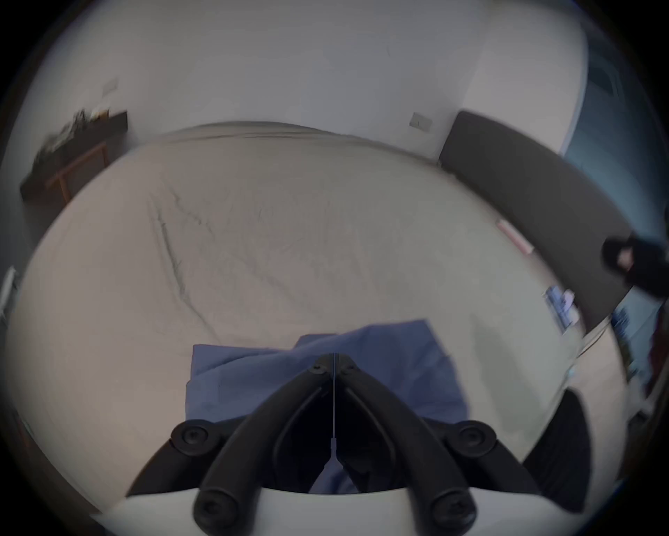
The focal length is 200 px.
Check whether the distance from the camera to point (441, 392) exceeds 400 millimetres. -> no
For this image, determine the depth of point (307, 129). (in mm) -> around 945 millimetres
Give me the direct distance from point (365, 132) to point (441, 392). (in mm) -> around 1378 millimetres
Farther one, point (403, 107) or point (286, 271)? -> point (403, 107)
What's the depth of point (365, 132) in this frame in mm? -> around 1084 millimetres
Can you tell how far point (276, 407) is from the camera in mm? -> around 59 millimetres
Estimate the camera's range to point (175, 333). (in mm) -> around 163 millimetres
